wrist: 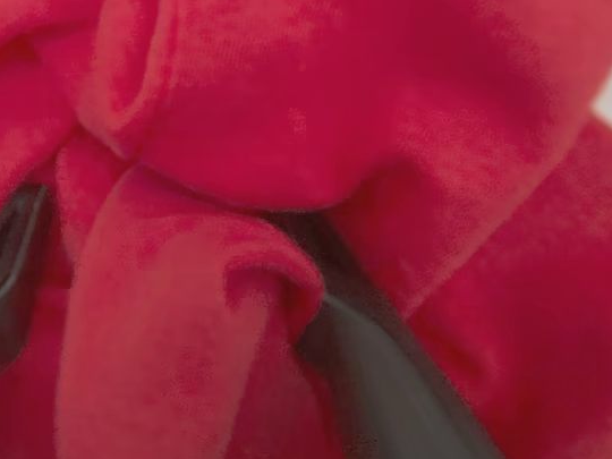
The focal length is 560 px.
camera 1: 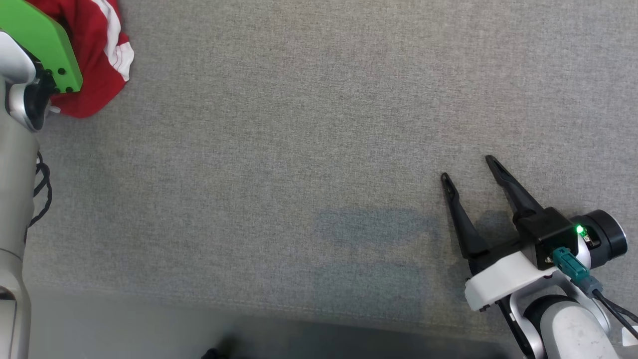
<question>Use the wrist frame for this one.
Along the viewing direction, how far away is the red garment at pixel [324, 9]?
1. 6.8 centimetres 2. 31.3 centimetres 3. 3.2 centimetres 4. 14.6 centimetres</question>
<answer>1.</answer>
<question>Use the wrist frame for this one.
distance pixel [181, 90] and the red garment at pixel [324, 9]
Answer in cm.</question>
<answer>2.0 centimetres.</answer>
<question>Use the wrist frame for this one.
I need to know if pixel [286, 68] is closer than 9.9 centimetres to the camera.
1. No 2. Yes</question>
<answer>2.</answer>
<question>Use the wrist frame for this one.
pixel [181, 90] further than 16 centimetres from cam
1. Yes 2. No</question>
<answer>2.</answer>
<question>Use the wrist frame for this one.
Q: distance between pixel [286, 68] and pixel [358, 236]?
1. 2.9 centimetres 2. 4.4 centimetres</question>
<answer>1.</answer>
